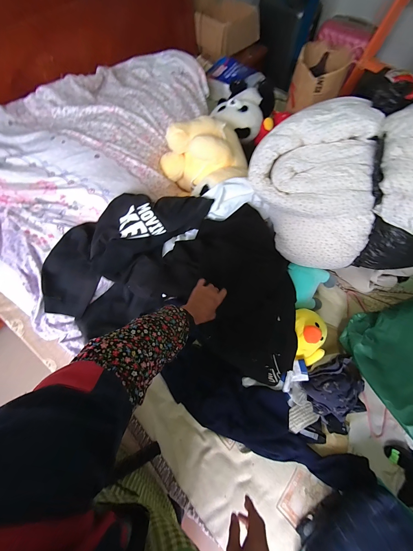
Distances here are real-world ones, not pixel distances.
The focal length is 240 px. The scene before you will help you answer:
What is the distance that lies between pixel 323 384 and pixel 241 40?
190.6 centimetres

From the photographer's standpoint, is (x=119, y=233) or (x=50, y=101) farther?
(x=50, y=101)

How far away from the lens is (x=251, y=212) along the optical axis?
765 millimetres

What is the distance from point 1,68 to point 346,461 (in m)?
1.870

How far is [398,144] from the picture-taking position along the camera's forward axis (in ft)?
1.853

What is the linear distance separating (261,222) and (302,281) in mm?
223

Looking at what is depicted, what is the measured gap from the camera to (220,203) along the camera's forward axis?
0.756m

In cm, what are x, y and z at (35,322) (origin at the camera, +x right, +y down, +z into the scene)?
(-51.4, 14.0, 73.4)

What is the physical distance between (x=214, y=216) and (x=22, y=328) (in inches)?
28.42

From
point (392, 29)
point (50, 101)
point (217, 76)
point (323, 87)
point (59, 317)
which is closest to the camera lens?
point (59, 317)

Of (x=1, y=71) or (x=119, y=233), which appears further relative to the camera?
(x=1, y=71)

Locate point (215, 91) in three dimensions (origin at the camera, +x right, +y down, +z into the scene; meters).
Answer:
(0.048, -0.958, 1.275)

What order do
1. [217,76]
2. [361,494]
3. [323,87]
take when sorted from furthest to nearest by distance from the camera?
1. [217,76]
2. [323,87]
3. [361,494]

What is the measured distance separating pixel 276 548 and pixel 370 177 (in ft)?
3.042

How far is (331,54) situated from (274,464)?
1611 mm

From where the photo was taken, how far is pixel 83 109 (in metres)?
0.839

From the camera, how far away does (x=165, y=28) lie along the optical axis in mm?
1397

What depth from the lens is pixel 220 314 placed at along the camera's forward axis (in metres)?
0.705

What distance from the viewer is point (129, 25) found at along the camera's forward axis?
1.298 metres

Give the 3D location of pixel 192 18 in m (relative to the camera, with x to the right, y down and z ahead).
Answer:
(-0.083, -1.478, 1.402)

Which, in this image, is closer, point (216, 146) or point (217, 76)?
point (216, 146)

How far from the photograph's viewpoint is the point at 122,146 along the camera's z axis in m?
0.807

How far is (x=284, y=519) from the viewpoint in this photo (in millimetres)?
613
